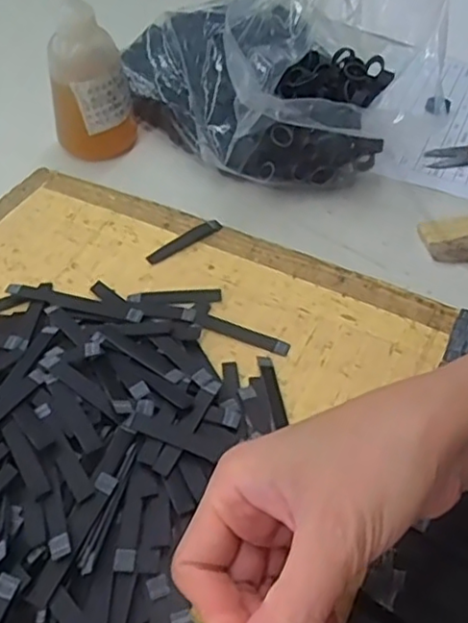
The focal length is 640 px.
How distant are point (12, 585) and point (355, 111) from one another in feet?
1.132

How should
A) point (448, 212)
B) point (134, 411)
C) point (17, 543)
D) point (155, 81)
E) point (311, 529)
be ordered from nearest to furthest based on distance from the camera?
1. point (311, 529)
2. point (17, 543)
3. point (134, 411)
4. point (448, 212)
5. point (155, 81)

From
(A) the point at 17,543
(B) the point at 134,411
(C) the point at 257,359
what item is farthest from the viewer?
(C) the point at 257,359

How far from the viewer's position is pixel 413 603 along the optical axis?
0.964 feet

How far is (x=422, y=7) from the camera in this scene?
0.459m

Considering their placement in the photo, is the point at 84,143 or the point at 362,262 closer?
the point at 362,262

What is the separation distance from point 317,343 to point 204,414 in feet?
0.282

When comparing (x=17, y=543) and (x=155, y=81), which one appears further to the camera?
(x=155, y=81)

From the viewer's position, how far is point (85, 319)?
39.4 centimetres

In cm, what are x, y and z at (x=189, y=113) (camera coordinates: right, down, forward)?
(-3.6, -16.1, 50.7)

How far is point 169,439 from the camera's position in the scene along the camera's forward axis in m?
0.334

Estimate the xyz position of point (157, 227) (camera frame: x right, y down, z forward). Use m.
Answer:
(-0.055, -0.061, 0.453)

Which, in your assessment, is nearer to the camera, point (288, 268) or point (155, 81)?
point (288, 268)

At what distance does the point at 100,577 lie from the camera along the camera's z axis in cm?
29.6

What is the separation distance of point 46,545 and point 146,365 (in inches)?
4.24

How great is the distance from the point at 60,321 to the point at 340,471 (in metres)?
0.220

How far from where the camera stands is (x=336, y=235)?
463 millimetres

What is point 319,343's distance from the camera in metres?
0.388

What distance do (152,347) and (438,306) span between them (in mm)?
181

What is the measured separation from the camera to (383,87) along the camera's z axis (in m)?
0.478

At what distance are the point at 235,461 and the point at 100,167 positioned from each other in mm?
335

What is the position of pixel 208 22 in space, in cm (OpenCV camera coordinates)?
(-2.1, -23.2, 49.1)

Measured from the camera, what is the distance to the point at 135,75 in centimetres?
55.4
